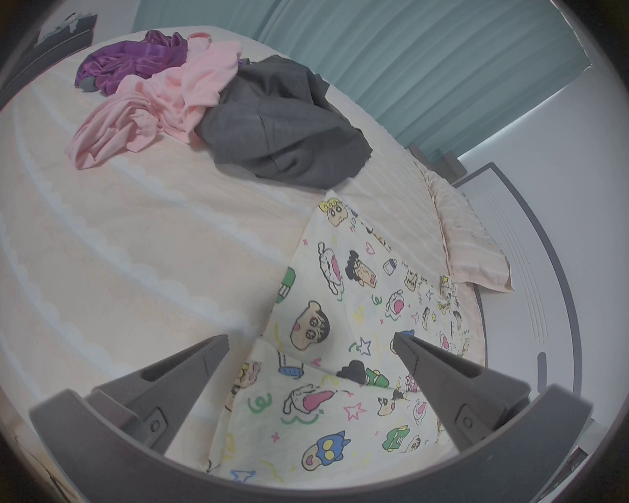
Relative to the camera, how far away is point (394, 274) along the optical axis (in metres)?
0.29

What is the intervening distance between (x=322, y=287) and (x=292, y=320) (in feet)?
0.17

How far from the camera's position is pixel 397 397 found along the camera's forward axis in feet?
0.56

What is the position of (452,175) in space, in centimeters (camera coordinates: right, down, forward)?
(107.4, -59.0, 107.4)

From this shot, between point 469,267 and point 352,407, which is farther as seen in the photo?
point 469,267

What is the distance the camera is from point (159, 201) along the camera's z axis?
0.416 feet

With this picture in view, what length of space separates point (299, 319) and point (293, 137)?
0.596 feet

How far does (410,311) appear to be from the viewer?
0.917ft

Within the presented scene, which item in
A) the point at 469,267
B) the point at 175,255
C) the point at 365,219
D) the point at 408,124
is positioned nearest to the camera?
the point at 175,255

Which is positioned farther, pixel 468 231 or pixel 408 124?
pixel 408 124

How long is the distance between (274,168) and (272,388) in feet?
0.71

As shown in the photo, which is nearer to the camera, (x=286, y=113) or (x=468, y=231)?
(x=286, y=113)

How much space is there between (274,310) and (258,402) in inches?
3.09

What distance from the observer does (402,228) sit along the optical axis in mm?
379

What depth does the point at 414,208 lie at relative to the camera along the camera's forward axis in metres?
0.50

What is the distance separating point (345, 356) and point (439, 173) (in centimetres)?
162.1

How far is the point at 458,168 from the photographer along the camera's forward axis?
1.05 m

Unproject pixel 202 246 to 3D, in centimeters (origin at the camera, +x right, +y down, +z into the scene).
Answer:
(-10.1, -0.5, 14.0)

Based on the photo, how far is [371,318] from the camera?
216 mm

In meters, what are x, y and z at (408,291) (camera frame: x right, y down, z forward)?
(0.176, 0.075, 0.299)

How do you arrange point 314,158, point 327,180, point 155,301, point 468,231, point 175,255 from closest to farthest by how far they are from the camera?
point 155,301 → point 175,255 → point 314,158 → point 327,180 → point 468,231

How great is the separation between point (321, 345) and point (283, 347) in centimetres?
3.8

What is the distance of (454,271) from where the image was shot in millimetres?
511
